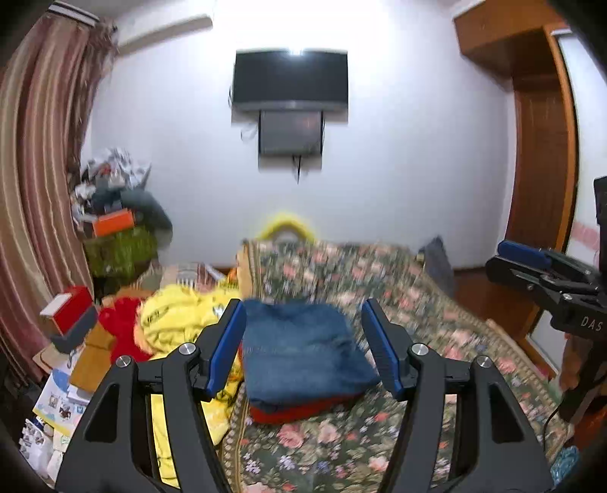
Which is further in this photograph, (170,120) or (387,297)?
(170,120)

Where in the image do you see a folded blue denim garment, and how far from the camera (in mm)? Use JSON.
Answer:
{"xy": [303, 352], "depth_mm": 415}

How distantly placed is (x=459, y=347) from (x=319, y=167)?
1.346 m

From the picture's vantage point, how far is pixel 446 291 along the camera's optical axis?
150.8cm

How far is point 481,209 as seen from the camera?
67.02 inches

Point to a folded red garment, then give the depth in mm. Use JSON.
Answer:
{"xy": [299, 411], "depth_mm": 338}

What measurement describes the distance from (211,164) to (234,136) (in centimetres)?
24.8

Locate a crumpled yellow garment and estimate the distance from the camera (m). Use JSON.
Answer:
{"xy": [178, 319], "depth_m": 0.488}

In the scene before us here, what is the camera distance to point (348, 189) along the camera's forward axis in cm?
157.5

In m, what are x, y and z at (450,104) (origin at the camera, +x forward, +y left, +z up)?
(1.360, -1.187, 1.141)

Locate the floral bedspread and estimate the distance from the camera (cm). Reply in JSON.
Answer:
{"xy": [417, 295], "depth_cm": 73.1}

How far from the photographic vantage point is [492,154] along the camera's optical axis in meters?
1.521

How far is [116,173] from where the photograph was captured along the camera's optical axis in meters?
1.135

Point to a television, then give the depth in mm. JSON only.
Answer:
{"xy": [290, 81], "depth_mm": 1217}

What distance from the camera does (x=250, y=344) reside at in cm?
43.6

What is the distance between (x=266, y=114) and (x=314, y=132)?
324 mm

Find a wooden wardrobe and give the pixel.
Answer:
[542, 152]

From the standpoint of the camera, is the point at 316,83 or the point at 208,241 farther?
the point at 208,241

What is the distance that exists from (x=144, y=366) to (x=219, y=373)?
0.030 metres

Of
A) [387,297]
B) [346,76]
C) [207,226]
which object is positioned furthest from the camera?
[207,226]

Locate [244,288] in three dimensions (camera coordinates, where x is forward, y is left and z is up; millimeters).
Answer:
(661, 173, -126)

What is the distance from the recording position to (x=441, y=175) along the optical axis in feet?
5.154

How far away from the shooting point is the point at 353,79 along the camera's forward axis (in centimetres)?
128.8
